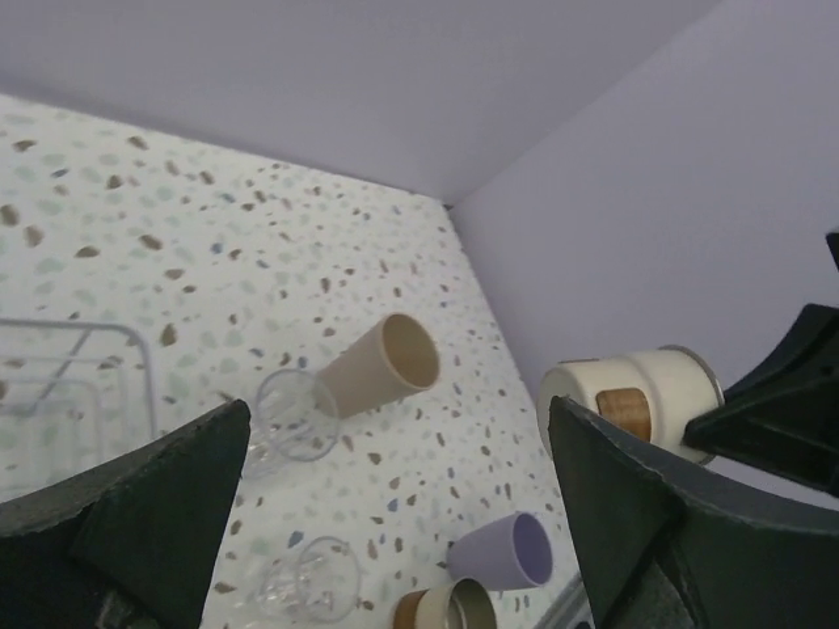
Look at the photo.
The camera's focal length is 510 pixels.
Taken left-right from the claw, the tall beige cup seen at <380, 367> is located four centimetres left.
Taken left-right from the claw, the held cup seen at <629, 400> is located twelve centimetres right.
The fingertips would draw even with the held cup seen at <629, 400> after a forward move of seven centimetres.
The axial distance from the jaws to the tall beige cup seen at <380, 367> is twenty-one centimetres.
